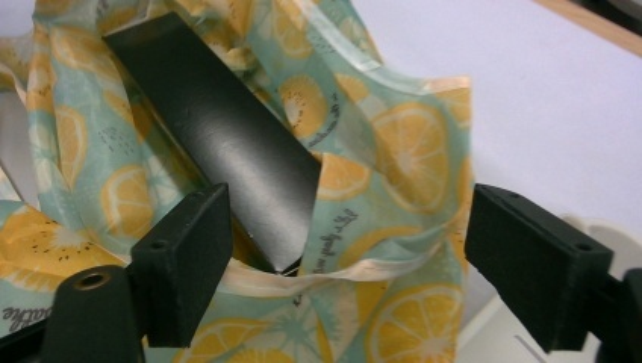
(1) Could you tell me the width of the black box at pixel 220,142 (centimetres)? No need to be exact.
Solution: 5 centimetres
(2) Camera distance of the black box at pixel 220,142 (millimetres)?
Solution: 160 millimetres
